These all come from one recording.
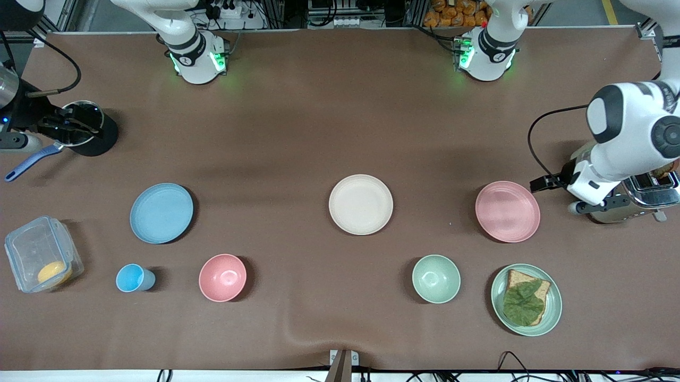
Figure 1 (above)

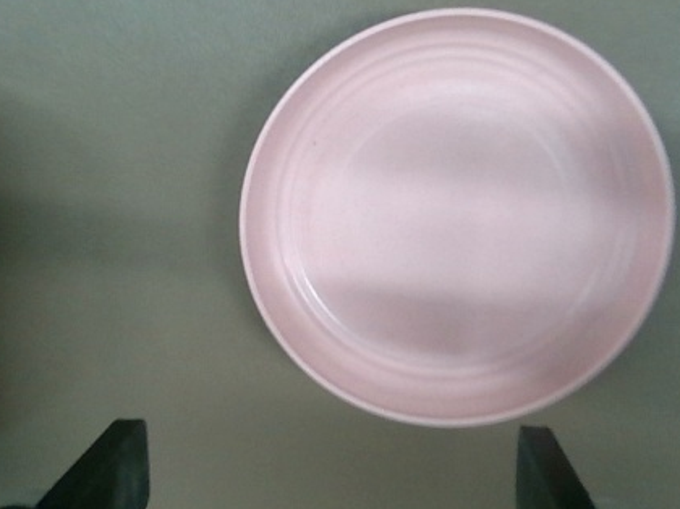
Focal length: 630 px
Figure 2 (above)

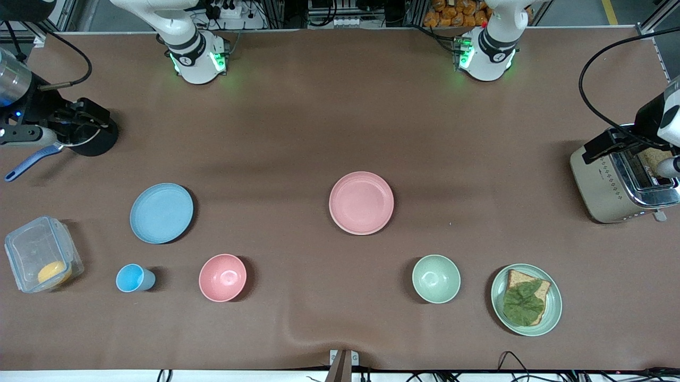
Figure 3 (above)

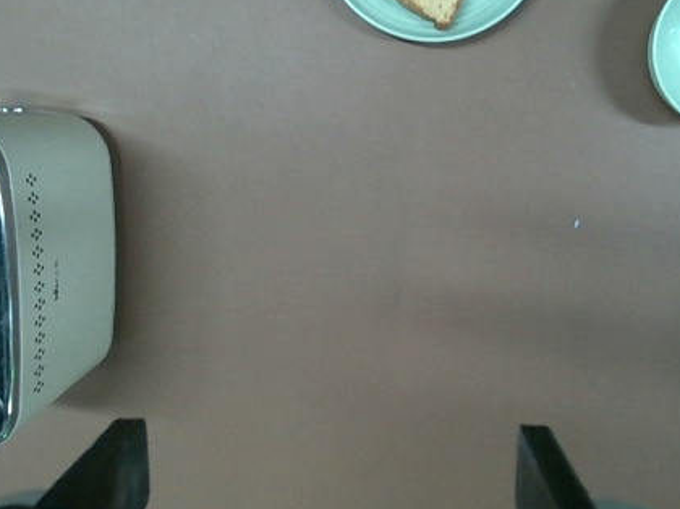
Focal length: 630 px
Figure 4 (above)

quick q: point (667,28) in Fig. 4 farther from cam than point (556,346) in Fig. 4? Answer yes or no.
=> No.
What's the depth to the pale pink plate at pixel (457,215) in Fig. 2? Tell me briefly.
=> Estimated at 30.7 centimeters.
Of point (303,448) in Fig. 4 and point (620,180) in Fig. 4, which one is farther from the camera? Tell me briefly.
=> Point (303,448) in Fig. 4, by depth.
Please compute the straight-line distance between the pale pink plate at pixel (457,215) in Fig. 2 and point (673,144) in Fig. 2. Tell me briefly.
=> Roughly 10.8 centimeters.
